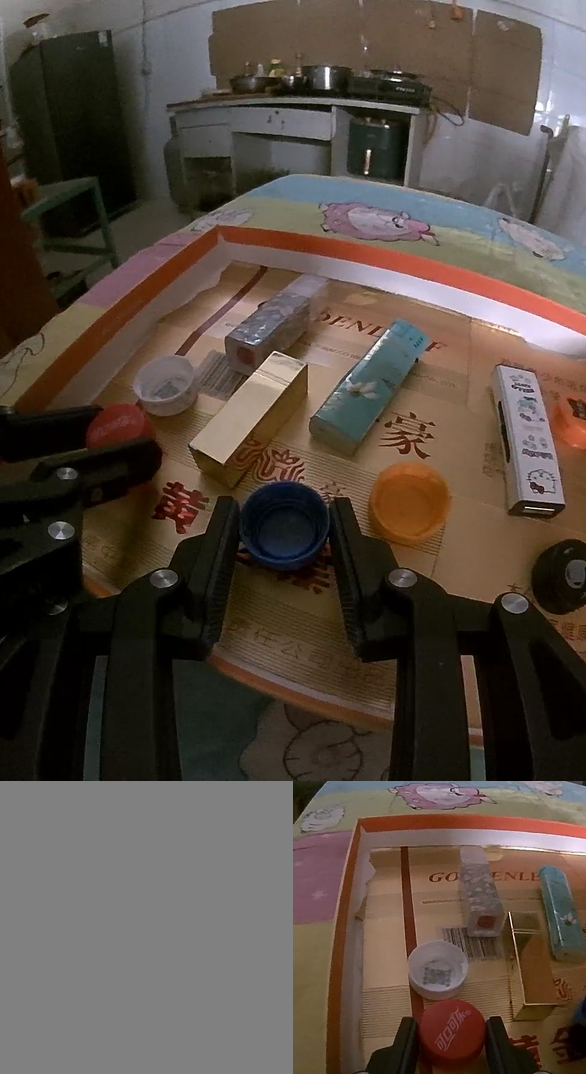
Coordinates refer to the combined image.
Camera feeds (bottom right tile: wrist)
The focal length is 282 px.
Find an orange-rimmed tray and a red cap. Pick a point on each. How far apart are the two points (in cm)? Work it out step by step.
Orange-rimmed tray: at (502, 824), depth ~ 22.5 cm
Red cap: at (451, 1034), depth ~ 11.3 cm
Offset across the image ~ 15.2 cm
Depth offset = 22.5 - 11.3 = 11.2 cm
Total distance = sqrt(offset across the image**2 + depth offset**2) = sqrt(15.2**2 + 11.2**2) = 18.9 cm
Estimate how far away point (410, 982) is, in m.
0.141
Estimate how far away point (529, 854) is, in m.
0.239
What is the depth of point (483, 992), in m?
0.150
